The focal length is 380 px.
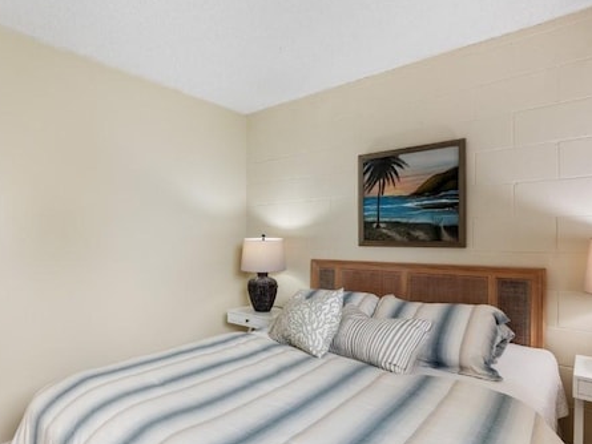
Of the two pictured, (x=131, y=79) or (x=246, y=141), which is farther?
(x=246, y=141)

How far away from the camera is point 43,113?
7.47 ft

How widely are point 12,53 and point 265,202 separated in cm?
212

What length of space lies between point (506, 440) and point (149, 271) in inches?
97.1

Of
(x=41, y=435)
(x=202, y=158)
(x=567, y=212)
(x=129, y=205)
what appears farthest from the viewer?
(x=202, y=158)

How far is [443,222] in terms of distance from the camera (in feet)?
8.37

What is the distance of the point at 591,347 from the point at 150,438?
7.35 feet

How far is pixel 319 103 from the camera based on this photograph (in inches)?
126

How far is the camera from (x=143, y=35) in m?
2.28

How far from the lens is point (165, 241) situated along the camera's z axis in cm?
296

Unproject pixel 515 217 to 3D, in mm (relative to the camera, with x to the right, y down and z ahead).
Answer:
(1281, -22, 2338)

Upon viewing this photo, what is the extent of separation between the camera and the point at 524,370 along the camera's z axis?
1.86 m

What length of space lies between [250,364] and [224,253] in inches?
71.2

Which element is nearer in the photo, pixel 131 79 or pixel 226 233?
pixel 131 79

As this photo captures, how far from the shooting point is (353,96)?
3017 millimetres

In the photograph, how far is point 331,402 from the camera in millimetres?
1399

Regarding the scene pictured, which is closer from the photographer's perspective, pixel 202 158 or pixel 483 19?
pixel 483 19

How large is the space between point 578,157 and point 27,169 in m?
3.16

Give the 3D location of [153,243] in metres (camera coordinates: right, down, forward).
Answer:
(-1.13, 0.17, 2.88)

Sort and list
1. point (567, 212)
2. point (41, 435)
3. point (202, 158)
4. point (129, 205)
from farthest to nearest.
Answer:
point (202, 158), point (129, 205), point (567, 212), point (41, 435)

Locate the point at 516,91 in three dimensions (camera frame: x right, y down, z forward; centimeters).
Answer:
(128, -76, 236)

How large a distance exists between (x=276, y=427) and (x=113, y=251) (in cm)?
196

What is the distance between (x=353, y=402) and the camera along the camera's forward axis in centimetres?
140
